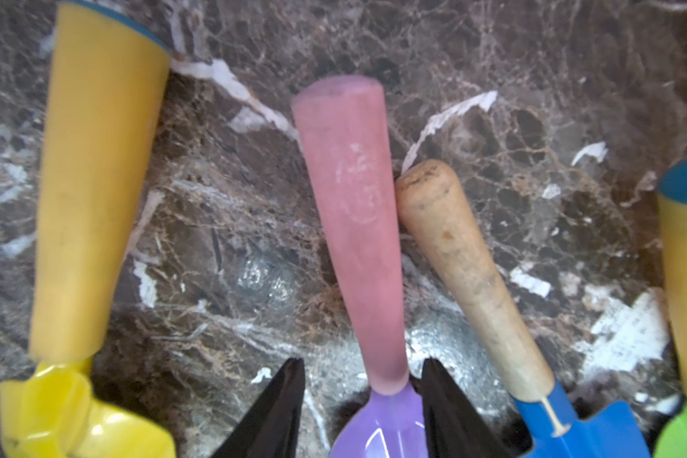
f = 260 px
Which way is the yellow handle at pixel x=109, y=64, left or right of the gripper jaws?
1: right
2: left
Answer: 2
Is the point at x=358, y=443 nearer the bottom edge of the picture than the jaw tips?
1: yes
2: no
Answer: 1
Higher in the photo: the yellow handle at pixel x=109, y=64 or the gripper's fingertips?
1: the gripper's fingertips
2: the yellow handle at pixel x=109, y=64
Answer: 2
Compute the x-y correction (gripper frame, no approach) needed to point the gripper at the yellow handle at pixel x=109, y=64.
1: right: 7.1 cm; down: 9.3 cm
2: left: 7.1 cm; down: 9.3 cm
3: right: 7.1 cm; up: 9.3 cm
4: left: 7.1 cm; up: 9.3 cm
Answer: 4
